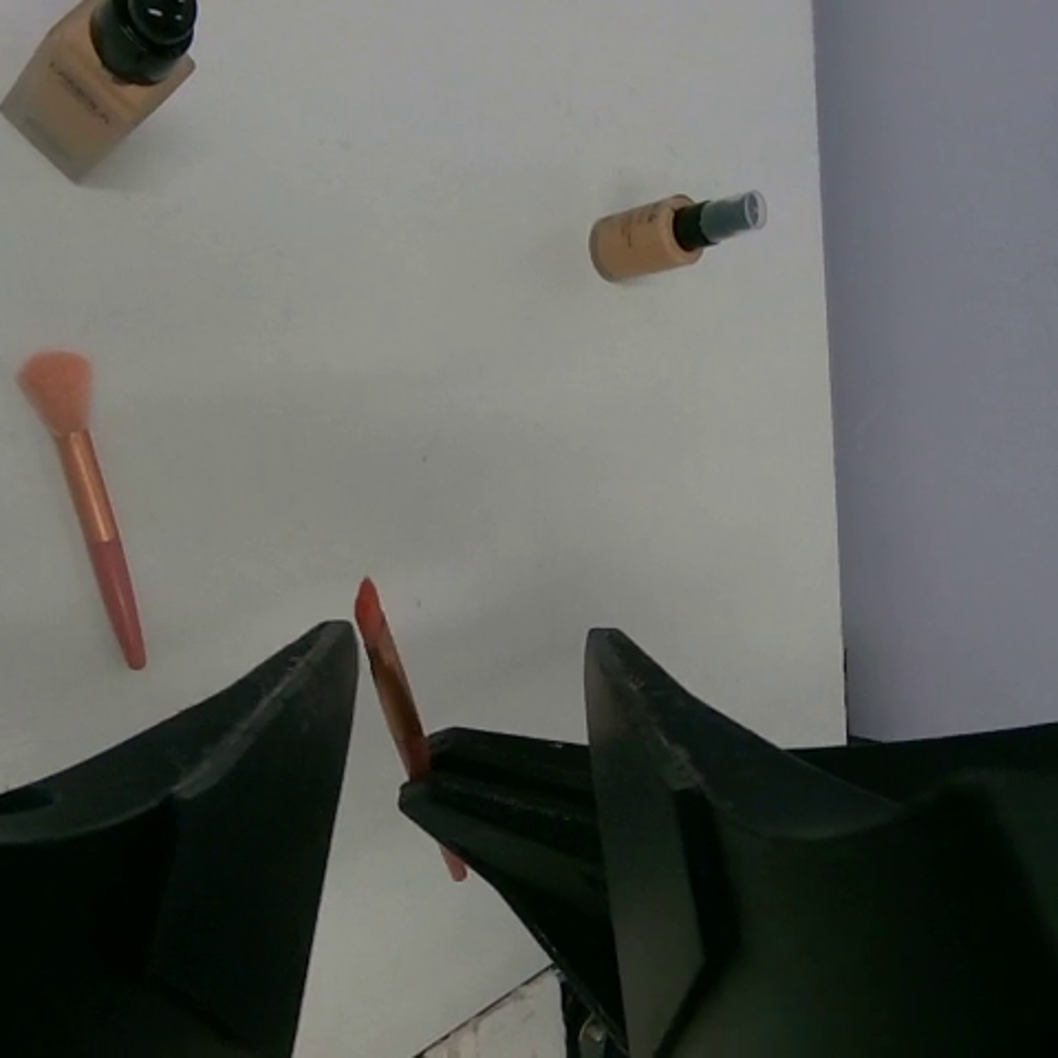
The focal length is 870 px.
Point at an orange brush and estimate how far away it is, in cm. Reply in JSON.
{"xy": [54, 380], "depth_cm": 29.6}
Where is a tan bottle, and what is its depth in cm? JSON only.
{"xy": [655, 236], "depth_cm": 44.0}
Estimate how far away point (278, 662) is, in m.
0.122
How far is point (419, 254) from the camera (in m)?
0.397
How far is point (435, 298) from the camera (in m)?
0.404
